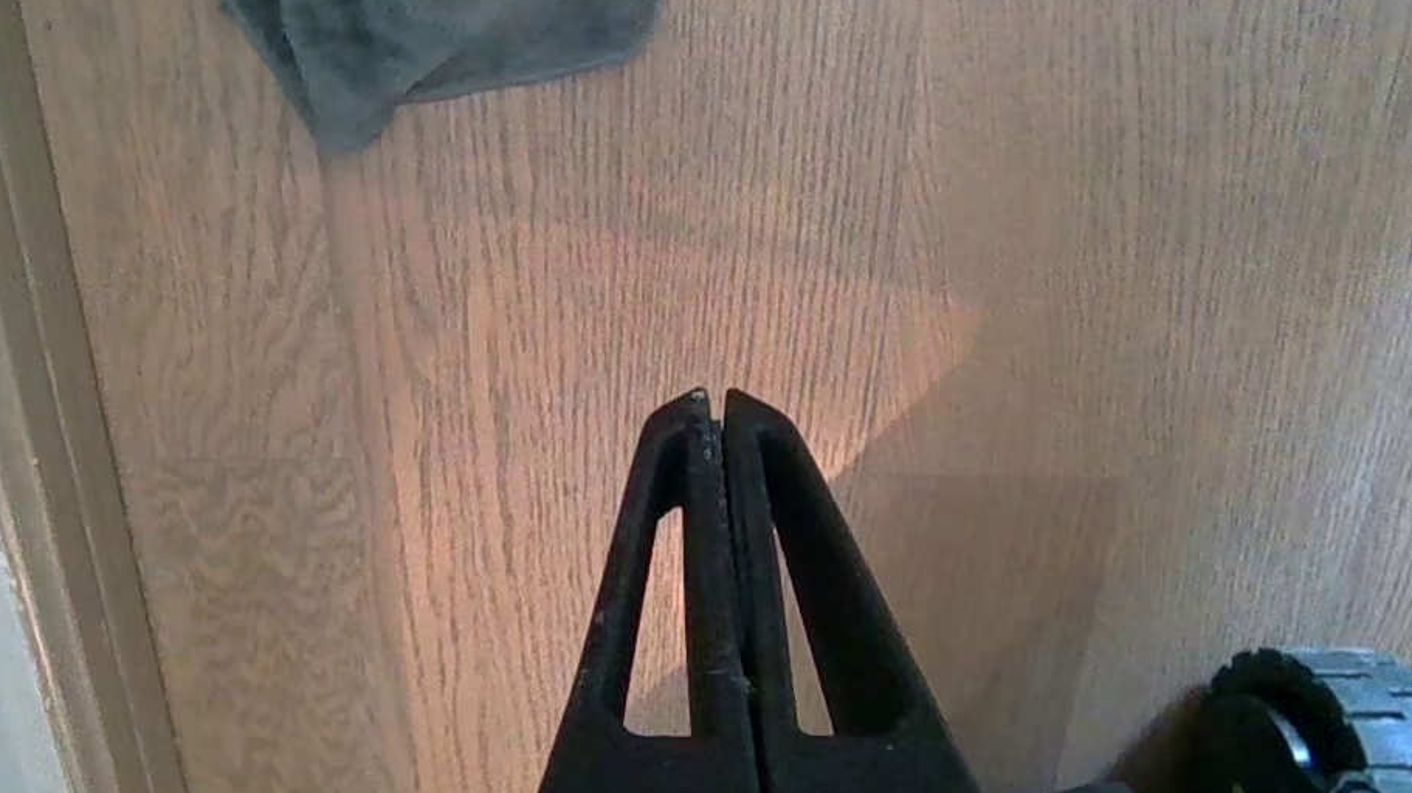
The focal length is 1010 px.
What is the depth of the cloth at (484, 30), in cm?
41.3
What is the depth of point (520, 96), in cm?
43.0
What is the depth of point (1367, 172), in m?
0.438
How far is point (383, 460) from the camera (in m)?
0.498
